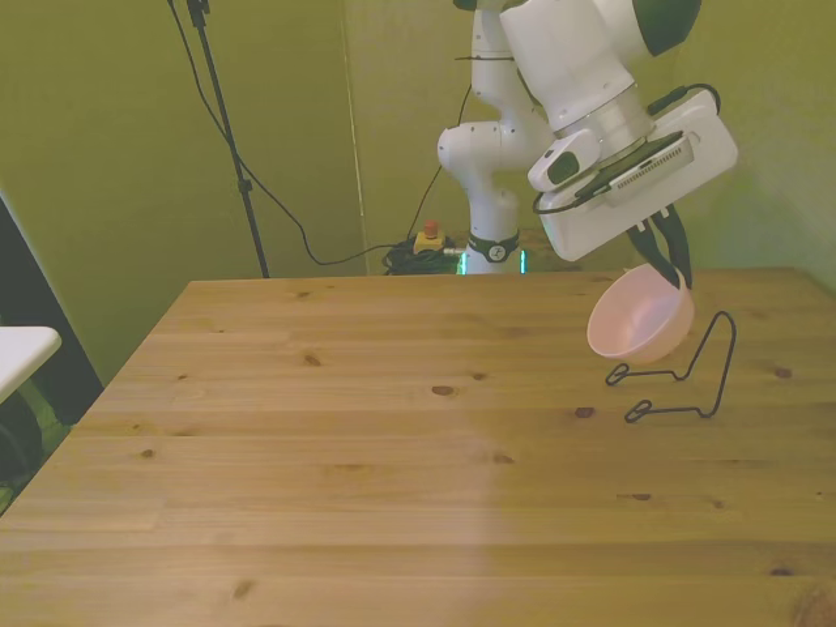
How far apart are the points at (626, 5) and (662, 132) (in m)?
0.128
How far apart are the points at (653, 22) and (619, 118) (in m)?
0.112
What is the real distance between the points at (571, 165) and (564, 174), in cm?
1.0
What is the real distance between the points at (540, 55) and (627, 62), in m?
0.124
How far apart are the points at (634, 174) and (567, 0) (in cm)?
17.3
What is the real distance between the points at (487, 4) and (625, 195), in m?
0.522
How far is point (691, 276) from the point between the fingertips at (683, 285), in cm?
1.7
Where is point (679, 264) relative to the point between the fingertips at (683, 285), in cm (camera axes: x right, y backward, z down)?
-1.3, 1.8, -2.1
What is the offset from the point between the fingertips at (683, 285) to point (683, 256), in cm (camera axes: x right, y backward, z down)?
-1.1, 2.1, -2.9
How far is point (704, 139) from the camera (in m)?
0.504
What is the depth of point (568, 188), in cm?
51.5
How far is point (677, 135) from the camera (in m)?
0.504
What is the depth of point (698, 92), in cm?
50.5
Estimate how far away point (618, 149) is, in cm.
48.7
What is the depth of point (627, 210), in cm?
52.8
